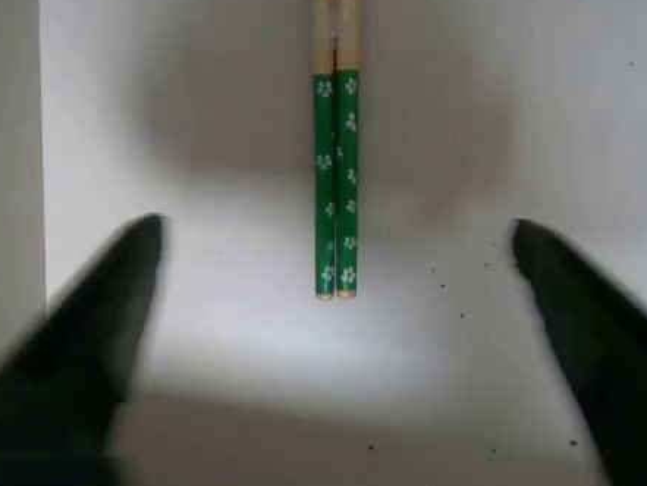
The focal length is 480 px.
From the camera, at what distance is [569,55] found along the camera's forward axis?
0.147 metres

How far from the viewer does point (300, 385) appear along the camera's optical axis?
0.610 feet

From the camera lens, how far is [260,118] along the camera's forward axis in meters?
0.157

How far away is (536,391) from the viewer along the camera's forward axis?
0.595 feet

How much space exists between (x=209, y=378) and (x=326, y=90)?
0.382 feet

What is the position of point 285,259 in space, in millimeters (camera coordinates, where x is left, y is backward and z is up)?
(14, -171, -6)

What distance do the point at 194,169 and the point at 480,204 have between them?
0.097 meters

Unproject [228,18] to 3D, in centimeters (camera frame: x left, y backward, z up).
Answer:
(3.0, -14.8, 7.0)

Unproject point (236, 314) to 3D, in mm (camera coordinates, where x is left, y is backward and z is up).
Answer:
(32, -178, -27)

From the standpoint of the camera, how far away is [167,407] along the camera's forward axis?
0.192 m

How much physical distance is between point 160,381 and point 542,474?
15.5cm

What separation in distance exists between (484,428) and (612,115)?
0.120 m

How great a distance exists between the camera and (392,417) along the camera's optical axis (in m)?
0.188

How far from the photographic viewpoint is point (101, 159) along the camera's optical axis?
16.1 cm

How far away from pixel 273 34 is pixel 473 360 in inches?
5.23

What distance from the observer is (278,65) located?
5.98 inches

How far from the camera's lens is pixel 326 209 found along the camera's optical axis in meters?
0.162

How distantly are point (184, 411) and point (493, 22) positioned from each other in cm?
17.8
